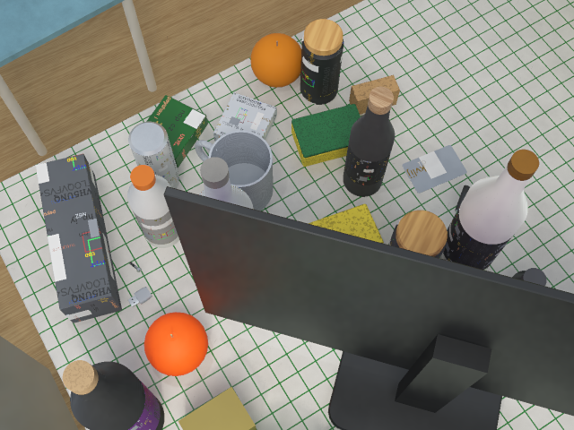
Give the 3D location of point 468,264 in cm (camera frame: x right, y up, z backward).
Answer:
(24.5, -6.7, -99.3)

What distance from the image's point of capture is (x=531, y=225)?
109.1cm

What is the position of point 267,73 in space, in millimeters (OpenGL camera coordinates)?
(-29, 217, -1126)

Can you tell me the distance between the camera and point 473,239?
922mm

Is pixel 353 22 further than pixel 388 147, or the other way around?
pixel 353 22

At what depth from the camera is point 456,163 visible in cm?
112.9

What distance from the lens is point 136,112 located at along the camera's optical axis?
222.8 centimetres

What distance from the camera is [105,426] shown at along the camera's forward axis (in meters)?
0.786

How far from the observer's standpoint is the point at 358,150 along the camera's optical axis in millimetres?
987

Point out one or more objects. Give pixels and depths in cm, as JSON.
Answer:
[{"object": "box", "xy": [77, 239], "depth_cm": 100.1}, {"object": "monitor", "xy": [384, 317], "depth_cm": 74.5}]

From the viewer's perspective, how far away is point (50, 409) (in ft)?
5.494

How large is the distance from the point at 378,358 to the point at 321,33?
461mm

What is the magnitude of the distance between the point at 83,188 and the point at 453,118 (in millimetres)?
573

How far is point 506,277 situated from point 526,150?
26.3cm

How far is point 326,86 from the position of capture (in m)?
1.117

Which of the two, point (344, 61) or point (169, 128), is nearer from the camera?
point (169, 128)

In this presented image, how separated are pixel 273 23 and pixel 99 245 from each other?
1526 millimetres

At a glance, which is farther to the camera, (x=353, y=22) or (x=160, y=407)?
(x=353, y=22)
